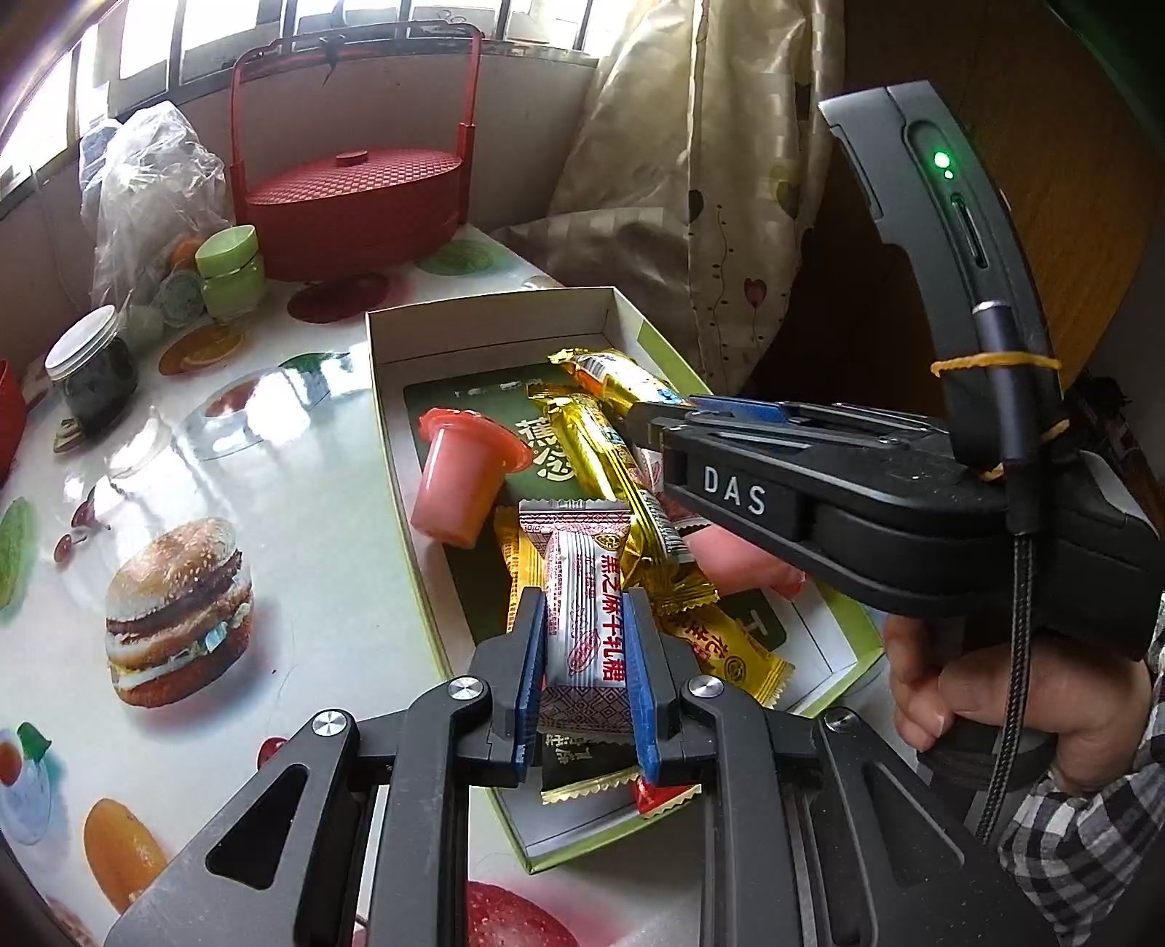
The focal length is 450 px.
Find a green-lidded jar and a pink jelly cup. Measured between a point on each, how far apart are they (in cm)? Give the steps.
Green-lidded jar: pixel (230, 270), depth ≈ 21.7 cm
Pink jelly cup: pixel (459, 481), depth ≈ 15.6 cm
Difference in the image plane ≈ 25.7 cm
Depth difference = 21.7 - 15.6 = 6.1 cm
Total distance = sqrt(difference in the image plane^2 + depth difference^2) = sqrt(25.7^2 + 6.1^2) = 26.4 cm
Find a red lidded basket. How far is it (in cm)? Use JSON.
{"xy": [357, 197], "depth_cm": 25.2}
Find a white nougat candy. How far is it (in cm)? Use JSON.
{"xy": [583, 620], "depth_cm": 11.1}
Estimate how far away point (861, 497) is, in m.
0.061
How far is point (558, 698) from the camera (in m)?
0.101
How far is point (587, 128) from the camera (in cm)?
48.6
